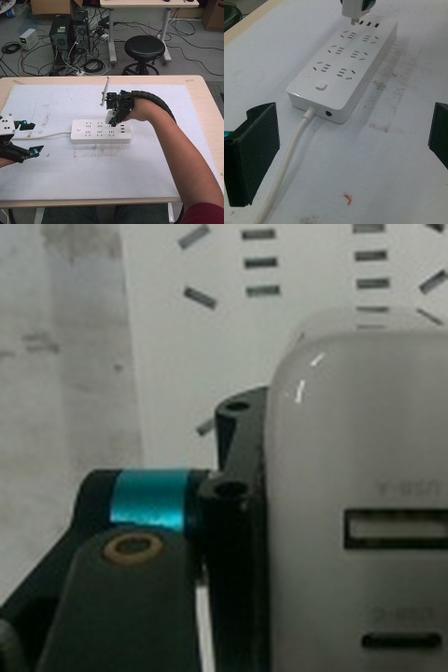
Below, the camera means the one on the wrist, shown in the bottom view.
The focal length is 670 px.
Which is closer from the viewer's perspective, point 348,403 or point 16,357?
point 348,403

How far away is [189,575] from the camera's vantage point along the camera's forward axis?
0.073m

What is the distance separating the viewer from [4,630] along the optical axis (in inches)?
2.99

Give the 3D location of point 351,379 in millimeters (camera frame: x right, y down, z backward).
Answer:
(15, -8, -76)

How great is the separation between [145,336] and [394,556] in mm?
92

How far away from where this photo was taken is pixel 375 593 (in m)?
0.082

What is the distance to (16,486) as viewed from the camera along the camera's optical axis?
187 mm

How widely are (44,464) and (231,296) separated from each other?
0.071m

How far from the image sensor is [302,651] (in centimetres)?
8.7

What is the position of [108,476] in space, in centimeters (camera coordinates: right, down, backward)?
(-1.5, 0.4, -9.5)

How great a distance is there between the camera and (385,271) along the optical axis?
151 millimetres

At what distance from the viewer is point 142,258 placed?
155mm

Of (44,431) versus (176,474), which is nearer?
(176,474)

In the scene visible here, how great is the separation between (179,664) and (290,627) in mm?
30

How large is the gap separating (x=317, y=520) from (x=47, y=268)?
0.131 meters

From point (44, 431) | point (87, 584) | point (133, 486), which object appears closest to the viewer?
point (87, 584)

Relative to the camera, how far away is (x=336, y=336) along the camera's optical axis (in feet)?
0.253

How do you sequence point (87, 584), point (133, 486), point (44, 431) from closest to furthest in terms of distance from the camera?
point (87, 584), point (133, 486), point (44, 431)

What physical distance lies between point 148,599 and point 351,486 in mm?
27

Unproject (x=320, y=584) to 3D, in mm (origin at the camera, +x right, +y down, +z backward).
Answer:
(12, 17, -83)

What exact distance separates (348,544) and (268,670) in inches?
0.96

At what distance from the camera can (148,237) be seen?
0.155 metres

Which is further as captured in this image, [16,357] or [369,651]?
[16,357]
